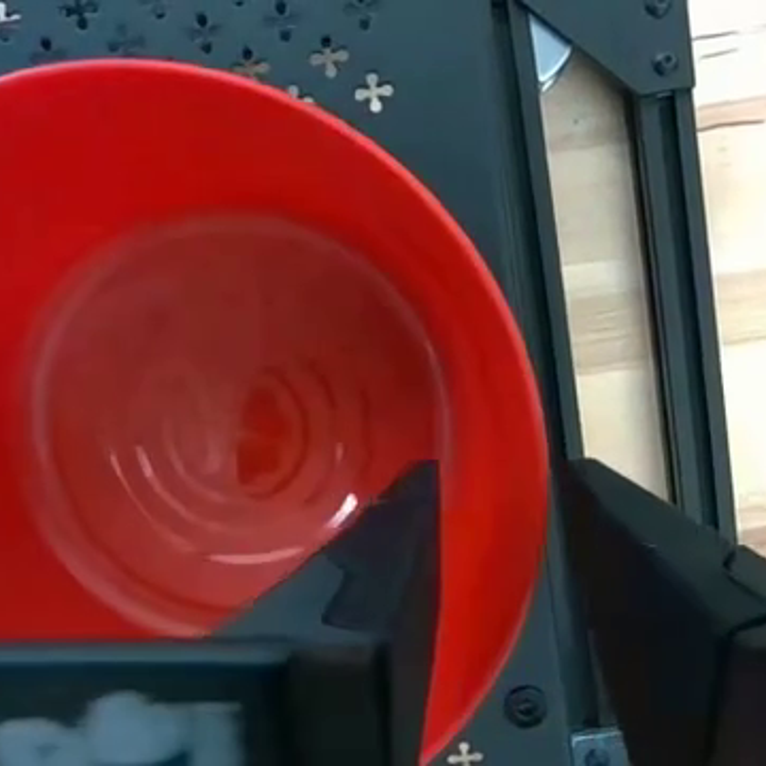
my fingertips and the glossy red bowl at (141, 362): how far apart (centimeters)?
8.5 cm

